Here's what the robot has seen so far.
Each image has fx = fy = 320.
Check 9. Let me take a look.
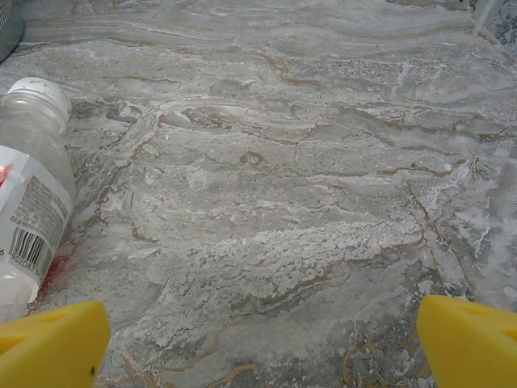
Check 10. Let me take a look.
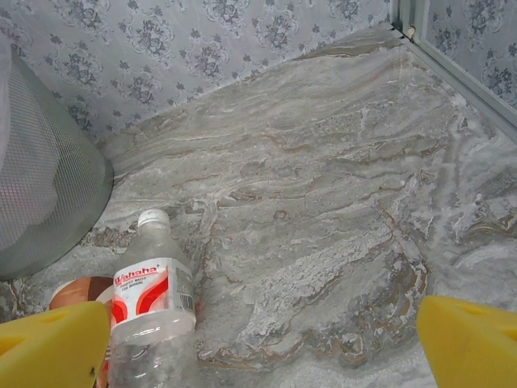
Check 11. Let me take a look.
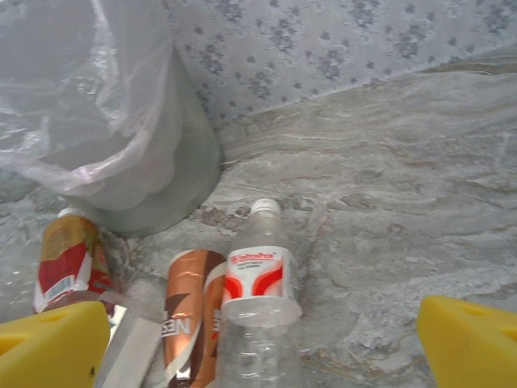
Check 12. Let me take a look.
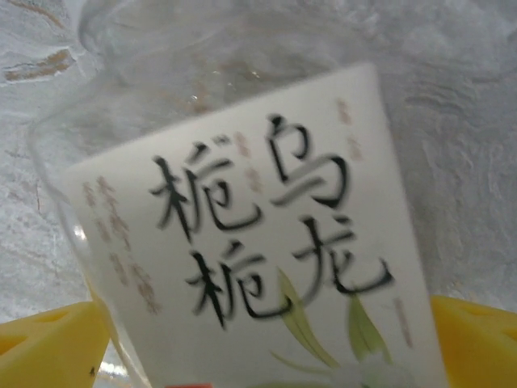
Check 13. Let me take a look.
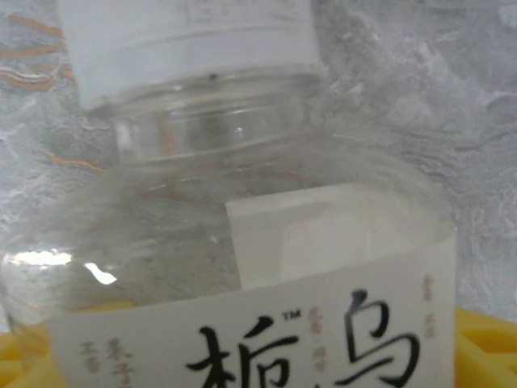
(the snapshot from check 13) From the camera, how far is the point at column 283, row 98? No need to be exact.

8cm.

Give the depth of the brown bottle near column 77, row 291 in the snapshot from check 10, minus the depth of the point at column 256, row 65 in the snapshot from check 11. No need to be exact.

-23cm.

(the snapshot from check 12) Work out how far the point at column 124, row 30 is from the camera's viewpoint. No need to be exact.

9cm.

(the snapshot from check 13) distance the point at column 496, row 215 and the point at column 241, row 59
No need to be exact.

9cm.

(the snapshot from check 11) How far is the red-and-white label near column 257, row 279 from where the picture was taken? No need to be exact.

26cm.

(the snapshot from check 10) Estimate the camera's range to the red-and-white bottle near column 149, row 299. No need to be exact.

24cm.

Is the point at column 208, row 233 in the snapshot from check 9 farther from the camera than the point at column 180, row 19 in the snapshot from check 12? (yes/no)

Yes.

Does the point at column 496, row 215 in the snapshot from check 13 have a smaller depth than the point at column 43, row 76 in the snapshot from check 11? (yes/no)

Yes.

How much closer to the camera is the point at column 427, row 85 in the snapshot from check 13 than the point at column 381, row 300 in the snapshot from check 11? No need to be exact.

19cm.

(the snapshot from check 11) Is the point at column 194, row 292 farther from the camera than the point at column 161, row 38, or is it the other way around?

The point at column 161, row 38.

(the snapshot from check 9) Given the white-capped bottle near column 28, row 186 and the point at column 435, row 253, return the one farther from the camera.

The point at column 435, row 253.

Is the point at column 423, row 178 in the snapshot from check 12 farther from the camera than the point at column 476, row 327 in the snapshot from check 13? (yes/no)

Yes.

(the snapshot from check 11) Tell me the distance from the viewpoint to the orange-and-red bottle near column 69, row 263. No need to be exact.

34cm.

